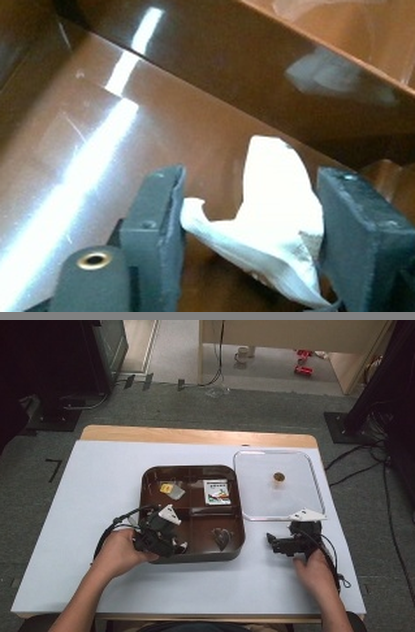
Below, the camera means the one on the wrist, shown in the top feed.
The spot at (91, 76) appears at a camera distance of 127 mm.
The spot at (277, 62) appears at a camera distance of 99 mm.
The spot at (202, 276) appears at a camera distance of 115 mm.
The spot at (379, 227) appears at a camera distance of 65 mm.
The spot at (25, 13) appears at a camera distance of 116 mm.
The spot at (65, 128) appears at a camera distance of 122 mm.
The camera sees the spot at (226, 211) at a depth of 121 mm.
